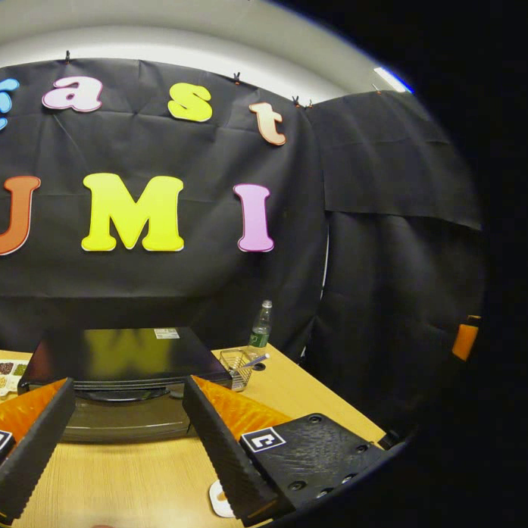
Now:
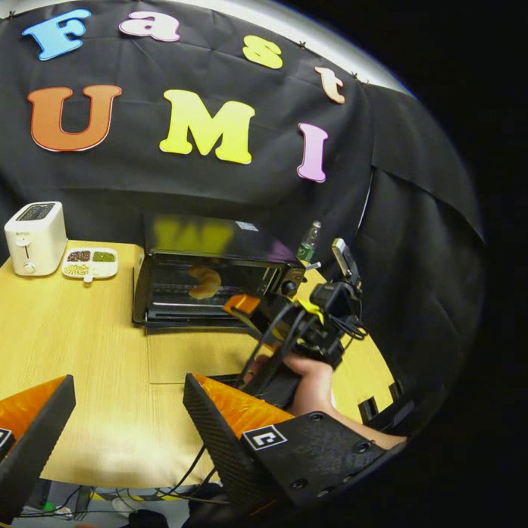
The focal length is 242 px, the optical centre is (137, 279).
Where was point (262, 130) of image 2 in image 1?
[193, 205]
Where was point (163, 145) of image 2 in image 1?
[85, 244]
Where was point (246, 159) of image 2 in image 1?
[178, 245]
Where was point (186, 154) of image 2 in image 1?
[111, 250]
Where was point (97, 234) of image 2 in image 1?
[25, 344]
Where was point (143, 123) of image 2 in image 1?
[64, 218]
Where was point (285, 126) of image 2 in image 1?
[220, 193]
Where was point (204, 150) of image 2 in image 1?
[129, 243]
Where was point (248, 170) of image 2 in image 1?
[182, 256]
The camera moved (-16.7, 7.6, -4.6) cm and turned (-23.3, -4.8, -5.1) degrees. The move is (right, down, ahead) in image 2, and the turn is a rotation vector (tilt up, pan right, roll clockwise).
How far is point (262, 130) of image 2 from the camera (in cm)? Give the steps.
In image 1: (193, 205)
Lens distortion: too large to triangulate
Depth by eye ≈ 62.3 cm
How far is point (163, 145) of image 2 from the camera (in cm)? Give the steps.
In image 1: (85, 244)
Lens distortion: too large to triangulate
Depth by eye ≈ 67.4 cm
